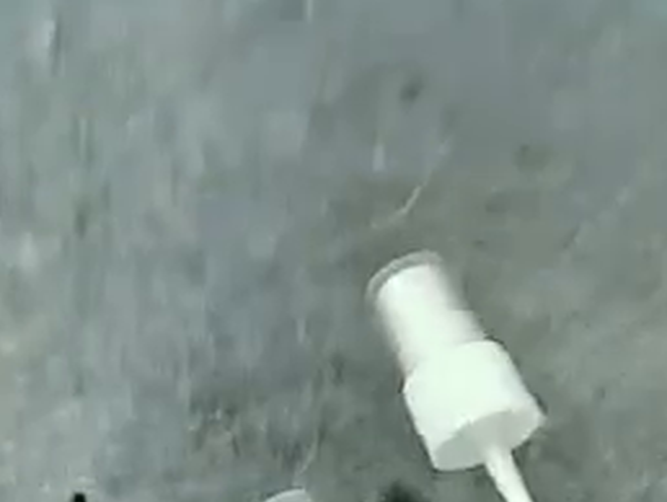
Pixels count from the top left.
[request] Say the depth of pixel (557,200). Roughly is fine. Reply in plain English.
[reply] The depth of pixel (557,200) is 291 millimeters.
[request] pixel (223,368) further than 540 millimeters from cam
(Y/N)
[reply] N
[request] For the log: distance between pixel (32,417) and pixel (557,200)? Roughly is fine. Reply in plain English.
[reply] Pixel (32,417) and pixel (557,200) are 135 millimeters apart.
